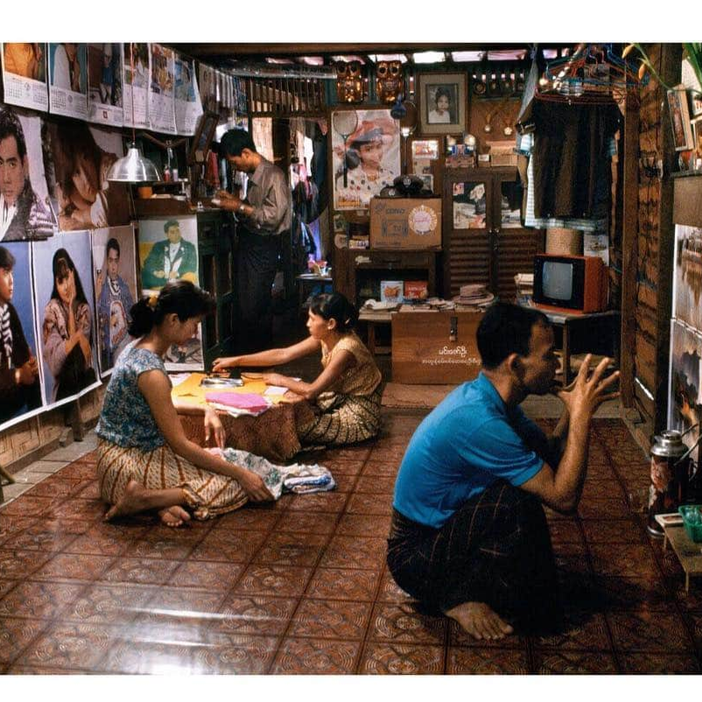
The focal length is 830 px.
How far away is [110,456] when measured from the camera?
422cm

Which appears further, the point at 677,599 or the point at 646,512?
the point at 646,512

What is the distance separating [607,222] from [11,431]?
4975 mm

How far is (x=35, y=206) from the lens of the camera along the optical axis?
5.10m

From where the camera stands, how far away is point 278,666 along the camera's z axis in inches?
112

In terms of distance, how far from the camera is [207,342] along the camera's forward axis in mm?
7457

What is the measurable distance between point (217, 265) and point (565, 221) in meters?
3.15

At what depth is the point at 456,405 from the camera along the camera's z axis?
2.96 metres

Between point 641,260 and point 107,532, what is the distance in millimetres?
3965

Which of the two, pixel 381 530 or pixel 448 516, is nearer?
pixel 448 516

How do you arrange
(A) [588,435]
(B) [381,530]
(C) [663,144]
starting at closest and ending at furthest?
(A) [588,435], (B) [381,530], (C) [663,144]

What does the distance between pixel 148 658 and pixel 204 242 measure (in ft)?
15.7

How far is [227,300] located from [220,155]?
1561 millimetres

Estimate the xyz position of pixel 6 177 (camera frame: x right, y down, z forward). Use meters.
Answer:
(-1.96, -0.99, 4.81)

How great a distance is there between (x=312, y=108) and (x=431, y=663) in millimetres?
7571

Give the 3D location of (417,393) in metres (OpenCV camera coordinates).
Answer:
(0.55, 0.35, 6.78)

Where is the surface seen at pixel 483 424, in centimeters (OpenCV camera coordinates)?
(46, 25, 287)

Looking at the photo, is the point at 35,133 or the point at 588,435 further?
the point at 35,133

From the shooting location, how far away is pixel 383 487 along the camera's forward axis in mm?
4575

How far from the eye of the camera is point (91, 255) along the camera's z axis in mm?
5845

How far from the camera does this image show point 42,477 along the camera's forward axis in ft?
16.1

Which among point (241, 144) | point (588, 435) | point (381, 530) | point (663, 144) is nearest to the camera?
point (588, 435)

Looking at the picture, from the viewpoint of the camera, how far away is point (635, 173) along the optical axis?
19.0 ft
